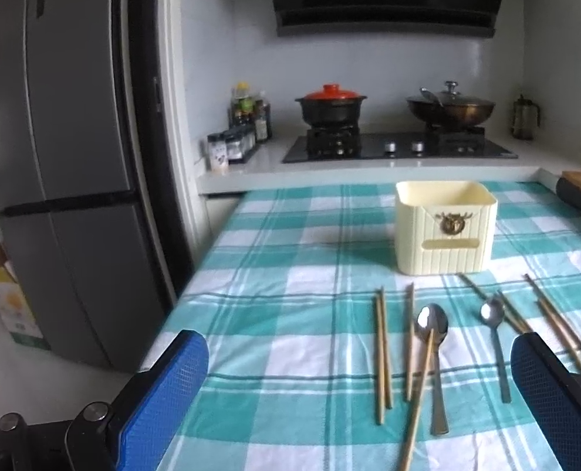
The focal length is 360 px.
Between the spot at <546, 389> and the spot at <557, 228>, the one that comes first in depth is the spot at <546, 389>.
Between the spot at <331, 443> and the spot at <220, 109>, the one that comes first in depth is the spot at <331, 443>.
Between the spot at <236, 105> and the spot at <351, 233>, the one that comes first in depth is the spot at <351, 233>.
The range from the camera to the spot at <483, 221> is 0.512 m.
